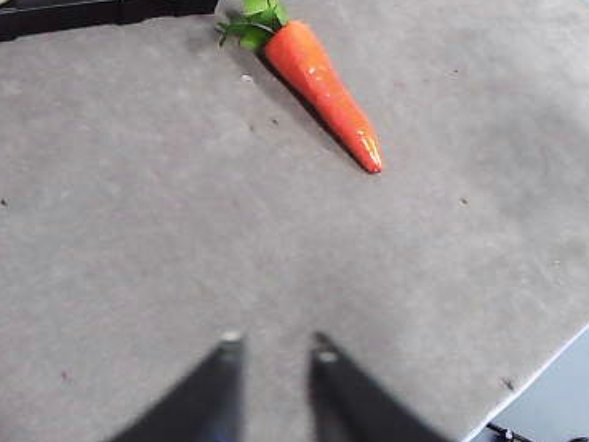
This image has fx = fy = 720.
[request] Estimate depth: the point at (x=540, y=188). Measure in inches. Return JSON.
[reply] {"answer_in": 25.0}
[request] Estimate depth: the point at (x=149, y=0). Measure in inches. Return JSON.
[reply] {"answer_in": 21.3}
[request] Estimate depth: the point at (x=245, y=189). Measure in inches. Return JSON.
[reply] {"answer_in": 19.1}
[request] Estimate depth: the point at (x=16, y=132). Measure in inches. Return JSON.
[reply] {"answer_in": 17.3}
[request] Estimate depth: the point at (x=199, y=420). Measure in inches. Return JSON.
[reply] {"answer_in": 3.8}
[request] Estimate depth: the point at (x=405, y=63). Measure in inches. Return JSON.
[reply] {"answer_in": 26.6}
